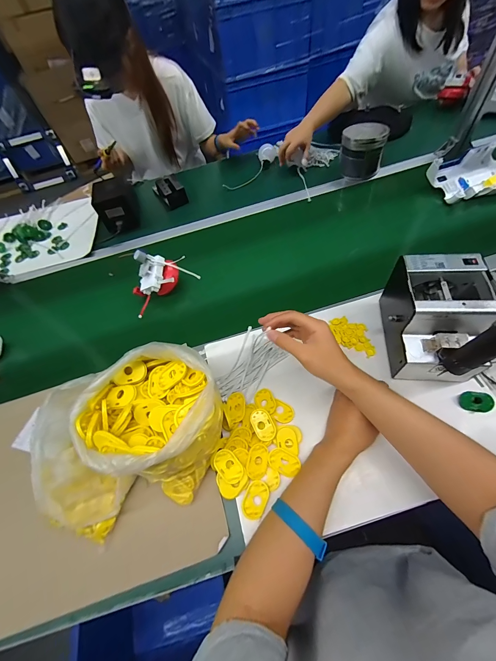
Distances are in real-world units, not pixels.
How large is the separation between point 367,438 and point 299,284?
789 mm

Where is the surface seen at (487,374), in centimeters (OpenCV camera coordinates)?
(43.7, 8.0, 49.0)

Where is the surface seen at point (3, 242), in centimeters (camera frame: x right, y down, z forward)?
(-81.8, -29.3, 89.6)

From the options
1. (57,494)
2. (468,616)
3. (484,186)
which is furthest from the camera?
(484,186)

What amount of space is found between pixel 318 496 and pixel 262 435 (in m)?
0.122

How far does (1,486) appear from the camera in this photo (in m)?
0.587

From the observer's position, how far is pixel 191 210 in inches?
39.35

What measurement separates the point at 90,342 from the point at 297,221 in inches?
38.86

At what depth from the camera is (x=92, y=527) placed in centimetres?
42.5

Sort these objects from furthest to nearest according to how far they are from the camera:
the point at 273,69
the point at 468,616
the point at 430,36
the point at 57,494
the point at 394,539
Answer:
the point at 273,69
the point at 430,36
the point at 394,539
the point at 57,494
the point at 468,616

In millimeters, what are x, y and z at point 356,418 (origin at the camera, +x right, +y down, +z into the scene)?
(169, 137, 416)

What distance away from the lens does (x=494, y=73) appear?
672 mm

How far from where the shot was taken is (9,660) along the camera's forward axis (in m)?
0.944

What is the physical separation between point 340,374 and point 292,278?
30.58 inches

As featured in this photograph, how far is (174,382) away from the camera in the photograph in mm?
412

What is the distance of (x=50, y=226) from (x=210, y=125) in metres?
0.707

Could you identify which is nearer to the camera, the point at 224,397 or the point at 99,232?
the point at 224,397

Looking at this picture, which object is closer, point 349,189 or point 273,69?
point 349,189

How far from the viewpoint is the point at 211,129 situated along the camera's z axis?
1062mm

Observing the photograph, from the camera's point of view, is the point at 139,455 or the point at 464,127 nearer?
the point at 139,455

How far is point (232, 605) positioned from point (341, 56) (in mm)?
2262

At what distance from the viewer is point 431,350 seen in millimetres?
445

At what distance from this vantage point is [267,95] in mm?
1548
